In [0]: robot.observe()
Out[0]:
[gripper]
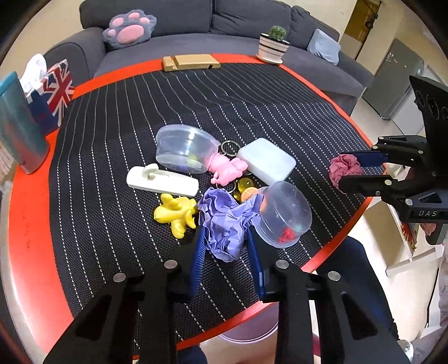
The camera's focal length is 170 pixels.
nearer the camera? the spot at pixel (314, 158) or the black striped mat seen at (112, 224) The spot at pixel (314, 158) and the black striped mat seen at (112, 224) differ in depth, and the closer of them is the black striped mat seen at (112, 224).
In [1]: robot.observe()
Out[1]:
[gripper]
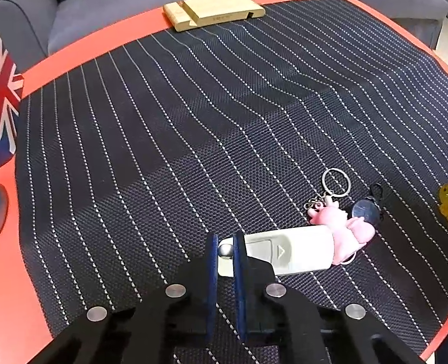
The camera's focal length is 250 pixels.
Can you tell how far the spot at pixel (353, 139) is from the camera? The spot at pixel (353, 139) has a depth from the camera of 19.1 cm.
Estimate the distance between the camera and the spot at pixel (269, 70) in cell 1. The z-distance from the camera to the spot at pixel (269, 70) in cell 1 is 23.6 cm.
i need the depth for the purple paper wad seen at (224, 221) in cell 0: Seen from the camera, the purple paper wad seen at (224, 221) in cell 0 lies at a depth of 11.7 cm.
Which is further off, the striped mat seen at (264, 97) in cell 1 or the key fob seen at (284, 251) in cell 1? Between the striped mat seen at (264, 97) in cell 1 and the key fob seen at (284, 251) in cell 1, the greater distance from the camera belongs to the striped mat.
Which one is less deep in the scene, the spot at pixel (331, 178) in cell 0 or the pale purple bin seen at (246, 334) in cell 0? Out of the spot at pixel (331, 178) in cell 0 and the pale purple bin seen at (246, 334) in cell 0, closest to the camera is the spot at pixel (331, 178) in cell 0.
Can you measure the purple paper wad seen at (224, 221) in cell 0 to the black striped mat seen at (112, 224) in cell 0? The distance separating the purple paper wad seen at (224, 221) in cell 0 and the black striped mat seen at (112, 224) in cell 0 is roughly 10.6 cm.
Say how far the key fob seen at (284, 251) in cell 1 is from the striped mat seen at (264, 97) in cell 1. The actual distance between the key fob seen at (284, 251) in cell 1 and the striped mat seen at (264, 97) in cell 1 is close to 14.5 cm.
